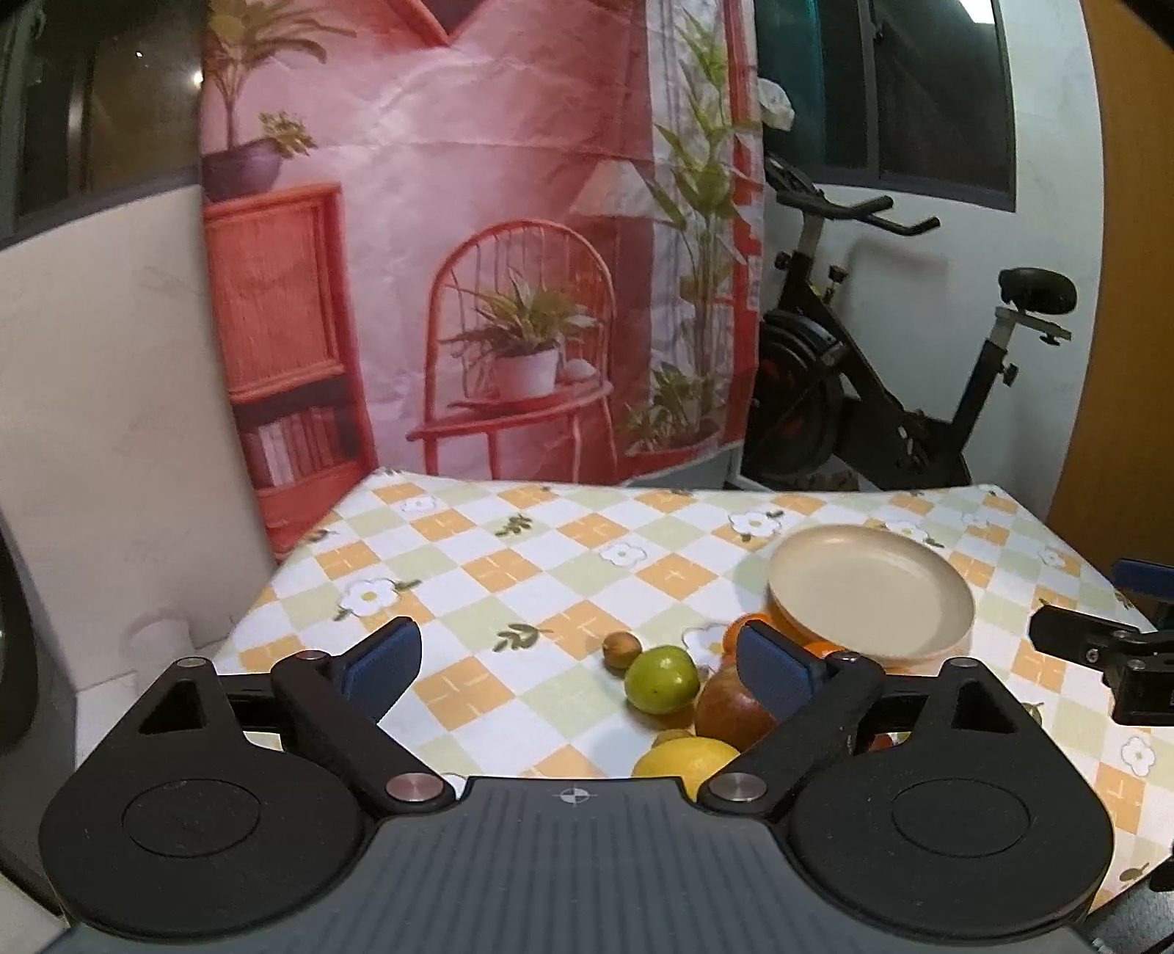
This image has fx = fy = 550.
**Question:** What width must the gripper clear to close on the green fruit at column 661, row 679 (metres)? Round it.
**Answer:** 0.05

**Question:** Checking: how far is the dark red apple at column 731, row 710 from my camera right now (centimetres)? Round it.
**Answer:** 29

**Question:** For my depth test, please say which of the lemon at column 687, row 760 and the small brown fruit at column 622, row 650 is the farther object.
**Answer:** small brown fruit

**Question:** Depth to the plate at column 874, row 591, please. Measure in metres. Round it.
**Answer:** 0.44

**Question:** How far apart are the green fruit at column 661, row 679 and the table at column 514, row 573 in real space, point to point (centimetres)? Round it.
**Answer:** 21

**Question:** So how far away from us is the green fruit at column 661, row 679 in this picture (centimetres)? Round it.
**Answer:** 33

